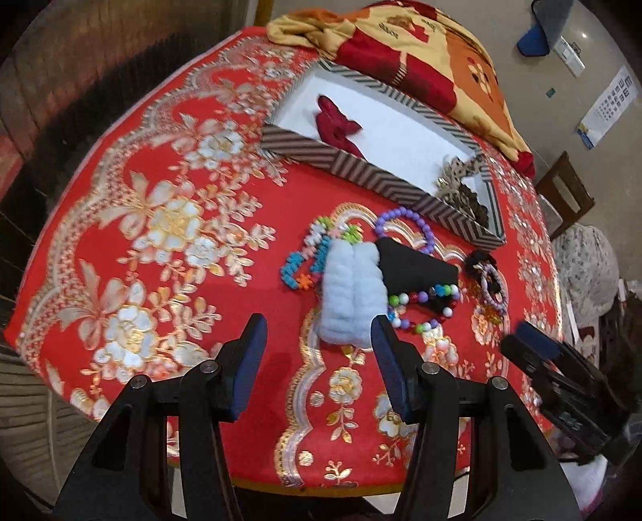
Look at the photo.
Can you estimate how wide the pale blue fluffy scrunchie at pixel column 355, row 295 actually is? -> Just about 1.8 in.
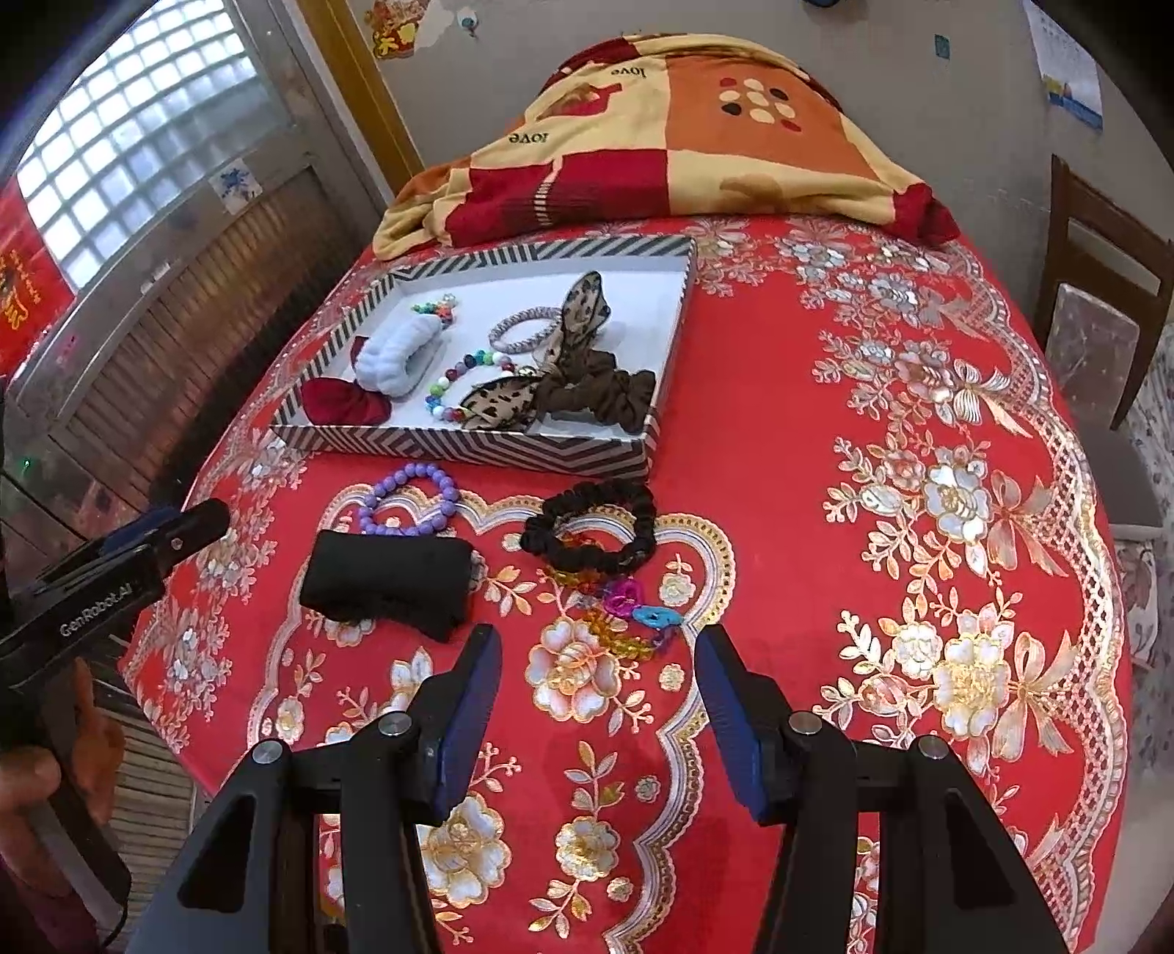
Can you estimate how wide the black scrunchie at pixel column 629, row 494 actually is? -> Just about 2.6 in.
